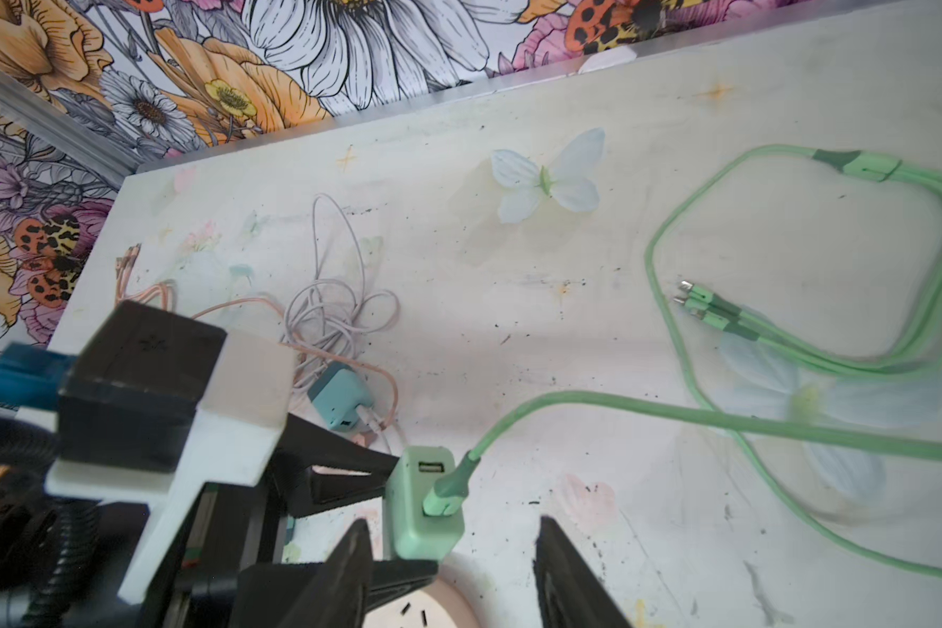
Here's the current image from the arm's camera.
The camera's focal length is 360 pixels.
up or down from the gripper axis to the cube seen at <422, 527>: down
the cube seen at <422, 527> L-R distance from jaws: left by 11 millimetres
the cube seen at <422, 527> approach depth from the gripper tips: 35 millimetres
